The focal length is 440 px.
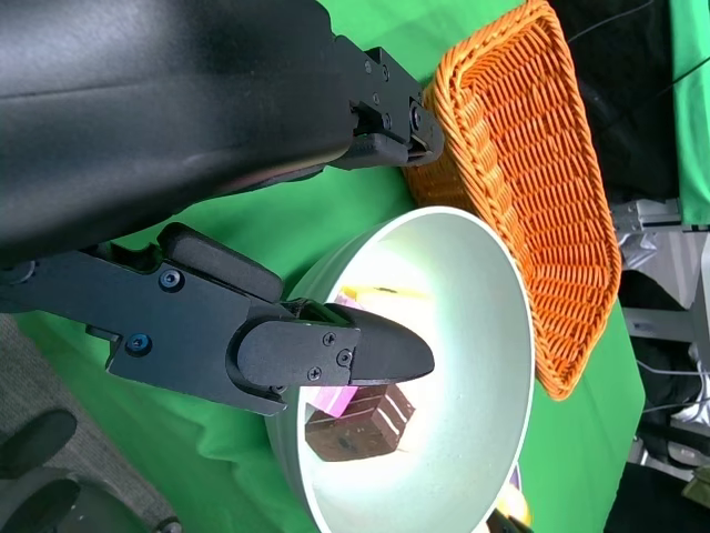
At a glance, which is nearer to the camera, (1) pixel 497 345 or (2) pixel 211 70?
(2) pixel 211 70

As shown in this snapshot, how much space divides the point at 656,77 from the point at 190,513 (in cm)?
94.1

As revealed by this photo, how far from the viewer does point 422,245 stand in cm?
29.6

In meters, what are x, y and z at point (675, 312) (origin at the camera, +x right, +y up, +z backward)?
(0.788, -0.113, -1.081)

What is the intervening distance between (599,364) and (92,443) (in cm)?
90.0

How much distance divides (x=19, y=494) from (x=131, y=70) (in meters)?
0.666

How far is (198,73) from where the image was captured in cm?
7.3

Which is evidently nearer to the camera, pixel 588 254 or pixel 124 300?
pixel 124 300

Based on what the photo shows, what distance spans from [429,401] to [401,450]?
0.141 ft

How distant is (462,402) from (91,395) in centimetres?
24.5

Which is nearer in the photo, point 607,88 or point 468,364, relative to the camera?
point 468,364

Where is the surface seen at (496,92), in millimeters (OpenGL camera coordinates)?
(123, 161, -398)

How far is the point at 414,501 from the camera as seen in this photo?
0.283 metres

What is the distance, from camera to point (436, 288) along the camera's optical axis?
0.326 m

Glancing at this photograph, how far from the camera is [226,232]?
10.08 inches

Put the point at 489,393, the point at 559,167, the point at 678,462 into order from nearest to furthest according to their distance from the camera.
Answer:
the point at 489,393 < the point at 559,167 < the point at 678,462

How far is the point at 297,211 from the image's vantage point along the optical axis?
289mm

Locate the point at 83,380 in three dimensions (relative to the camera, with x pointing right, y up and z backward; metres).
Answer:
(-0.153, -0.062, -0.235)

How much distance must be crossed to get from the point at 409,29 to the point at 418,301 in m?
0.225

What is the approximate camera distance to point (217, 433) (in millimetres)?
254

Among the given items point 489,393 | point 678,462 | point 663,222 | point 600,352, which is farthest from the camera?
point 678,462

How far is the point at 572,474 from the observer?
22.32 inches

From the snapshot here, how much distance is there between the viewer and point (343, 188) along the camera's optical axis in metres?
0.314
